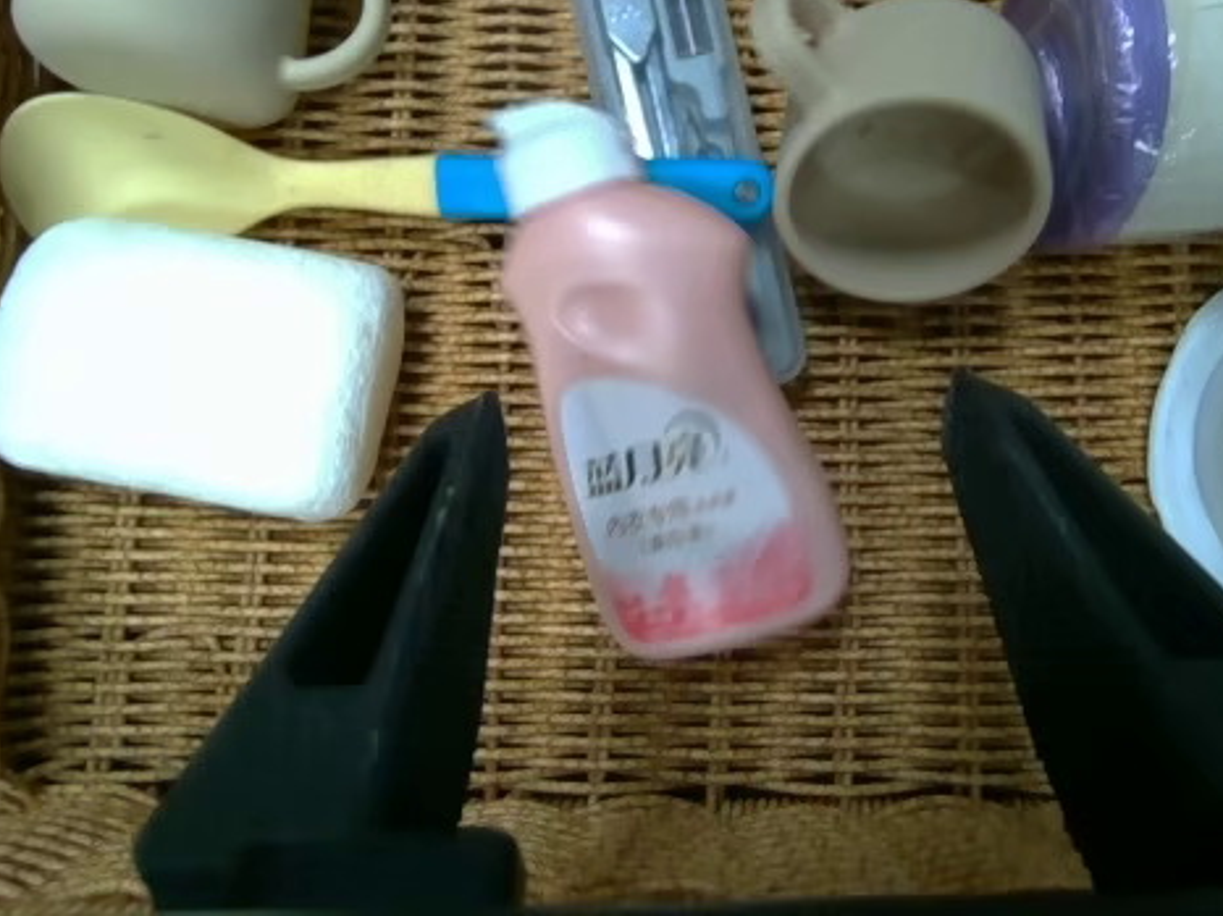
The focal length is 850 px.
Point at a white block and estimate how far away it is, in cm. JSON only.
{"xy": [187, 366], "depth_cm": 18.6}
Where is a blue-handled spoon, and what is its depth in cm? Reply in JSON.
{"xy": [358, 185], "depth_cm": 20.3}
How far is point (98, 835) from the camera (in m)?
0.169
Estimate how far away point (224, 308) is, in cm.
18.7
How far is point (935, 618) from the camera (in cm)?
20.5
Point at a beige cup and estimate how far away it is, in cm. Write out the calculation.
Pixel: (909, 166)
Endpoints: (779, 146), (1042, 113)
Apparent size = √((1042 - 779)² + (146 - 113)²) = 265 px
Physical size ≈ 5.0 cm
Distance from the camera = focal length · physical size / apparent size = 850 · 5.0 / 265 = 16.0 cm
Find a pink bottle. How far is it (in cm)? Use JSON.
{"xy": [660, 410], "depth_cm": 16.4}
